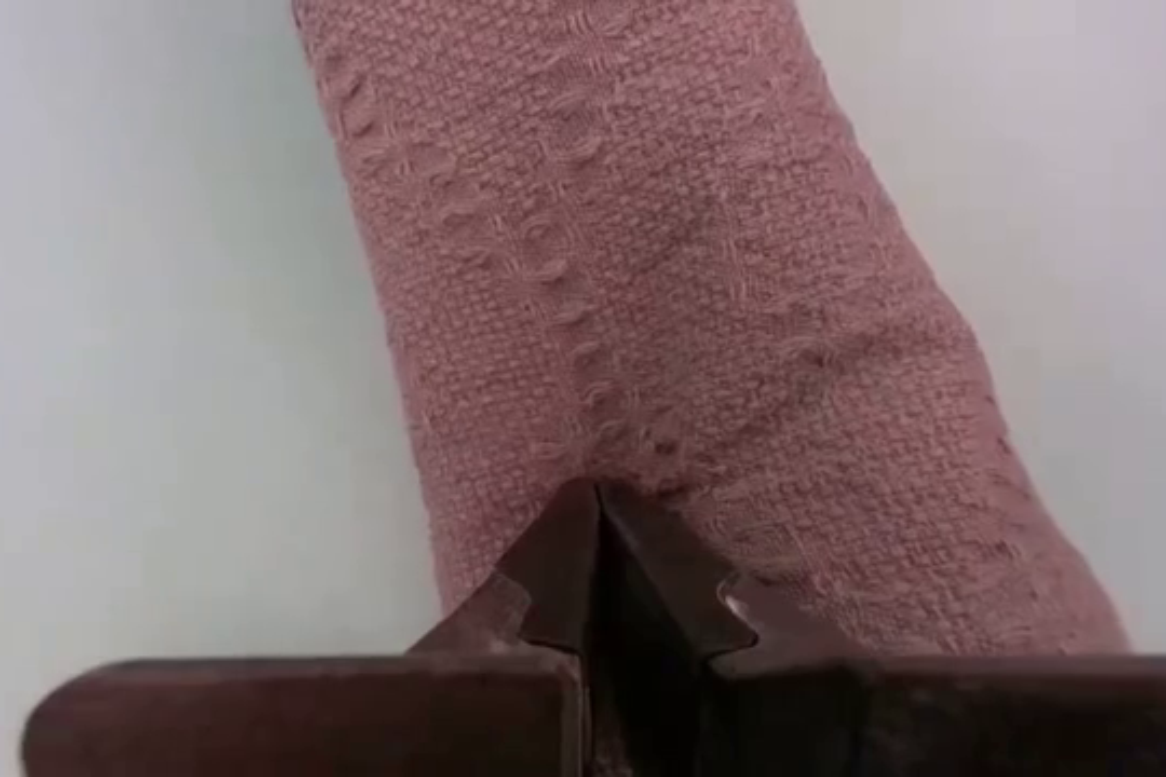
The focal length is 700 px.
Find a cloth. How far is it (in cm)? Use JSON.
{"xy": [679, 326], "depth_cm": 9.8}
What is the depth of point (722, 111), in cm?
9.7
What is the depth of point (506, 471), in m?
0.10
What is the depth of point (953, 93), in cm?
12.2
